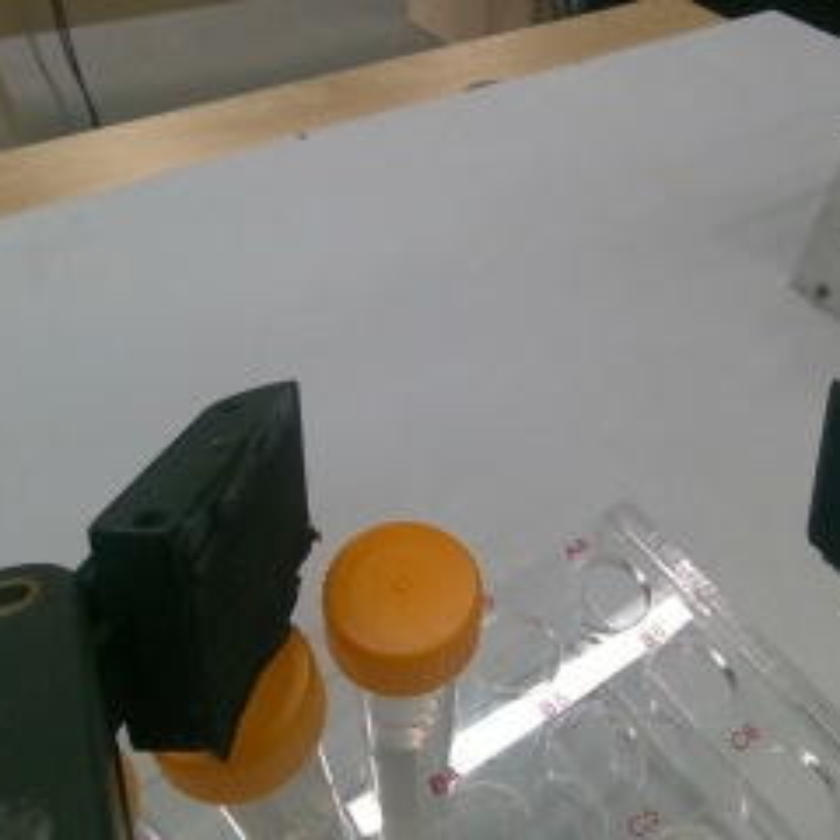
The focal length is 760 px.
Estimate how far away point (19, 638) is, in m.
0.059
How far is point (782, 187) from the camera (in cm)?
40.5
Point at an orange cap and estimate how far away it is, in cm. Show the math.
Location: (404, 586)
Edges: (402, 523), (402, 694)
Apparent size = 694 - 523 = 171 px
Physical size ≈ 2.2 cm
Depth = focal length · physical size / apparent size = 760 · 2.2 / 171 = 9.8 cm
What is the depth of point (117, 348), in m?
0.297
